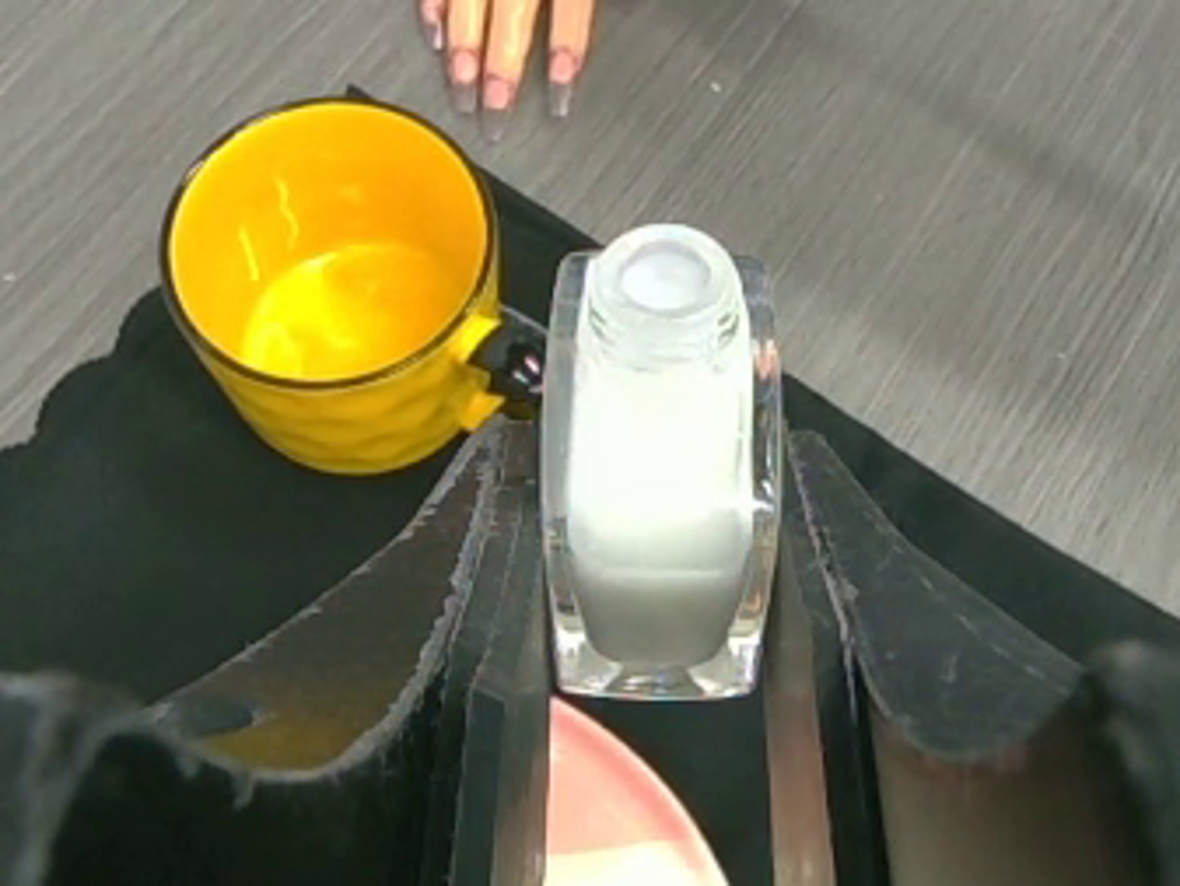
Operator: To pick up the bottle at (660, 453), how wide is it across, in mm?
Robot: 20 mm
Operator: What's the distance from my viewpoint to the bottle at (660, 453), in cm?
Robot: 11.4 cm
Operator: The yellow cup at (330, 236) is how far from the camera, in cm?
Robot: 43.4 cm
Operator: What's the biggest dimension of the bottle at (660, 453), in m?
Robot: 0.042 m
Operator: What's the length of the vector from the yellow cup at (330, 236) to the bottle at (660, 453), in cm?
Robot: 34.1 cm
